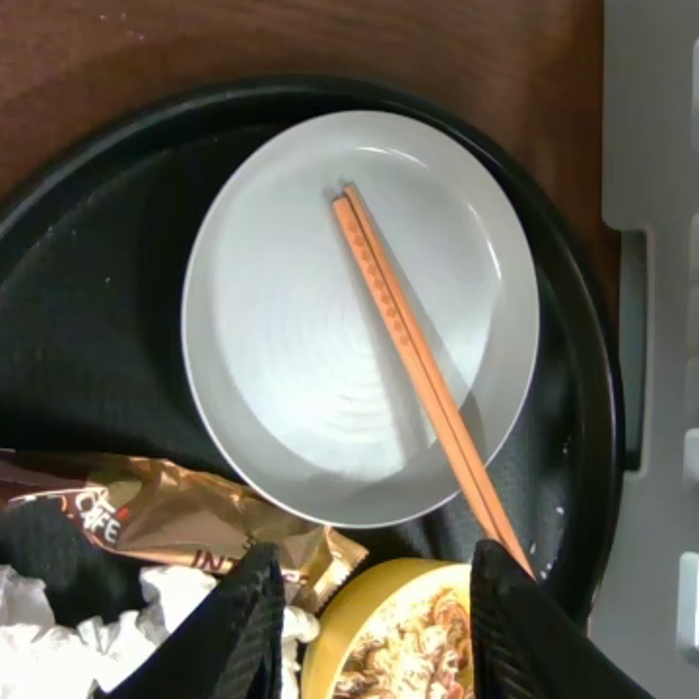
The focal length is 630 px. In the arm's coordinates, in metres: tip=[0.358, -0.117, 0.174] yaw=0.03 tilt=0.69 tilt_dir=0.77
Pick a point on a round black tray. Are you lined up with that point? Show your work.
Round black tray: pixel (37, 367)
Going straight down, the gripper lands at: (142, 427)
Error right in the image ≈ -0.037 m
Error up in the image ≈ 0.024 m
Image right, in the arm's axes = (cos(yaw), sin(yaw)) = (cos(0.03), sin(0.03)) = (1.000, 0.030)
Image up, in the arm's axes = (-sin(yaw), cos(yaw)) = (-0.030, 1.000)
Move = error right * image right + error up * image up = -0.037 * (1.000, 0.030) + 0.024 * (-0.030, 1.000) = (-0.038, 0.023) m
New position = tip + move = (0.358, -0.117) + (-0.038, 0.023) = (0.320, -0.094) m
Distance to move = sqrt((-0.038)^2 + 0.023^2) = 0.044 m
Lined up (within 0.02 m)? 0.044 >= 0.02, so no
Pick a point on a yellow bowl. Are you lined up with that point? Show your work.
Yellow bowl: pixel (373, 589)
Going straight down, the gripper lands at: (142, 427)
Error right in the image ≈ 0.090 m
Error up in the image ≈ -0.073 m
Image right, in the arm's axes = (cos(yaw), sin(yaw)) = (cos(0.03), sin(0.03)) = (1.000, 0.030)
Image up, in the arm's axes = (-sin(yaw), cos(yaw)) = (-0.030, 1.000)
Move = error right * image right + error up * image up = 0.090 * (1.000, 0.030) + (-0.073) * (-0.030, 1.000) = (0.092, -0.070) m
New position = tip + move = (0.358, -0.117) + (0.092, -0.070) = (0.450, -0.187) m
Distance to move = sqrt(0.092^2 + (-0.070)^2) = 0.116 m
Lined up (within 0.02 m)? 0.116 >= 0.02, so no
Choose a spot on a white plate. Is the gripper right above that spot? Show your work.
White plate: pixel (299, 385)
Going straight down, the gripper lands at: (142, 427)
Error right in the image ≈ 0.067 m
Error up in the image ≈ 0.015 m
Image right, in the arm's axes = (cos(yaw), sin(yaw)) = (cos(0.03), sin(0.03)) = (1.000, 0.030)
Image up, in the arm's axes = (-sin(yaw), cos(yaw)) = (-0.030, 1.000)
Move = error right * image right + error up * image up = 0.067 * (1.000, 0.030) + 0.015 * (-0.030, 1.000) = (0.067, 0.017) m
New position = tip + move = (0.358, -0.117) + (0.067, 0.017) = (0.425, -0.100) m
Distance to move = sqrt(0.067^2 + 0.017^2) = 0.069 m
Lined up (within 0.02 m)? 0.069 >= 0.02, so no
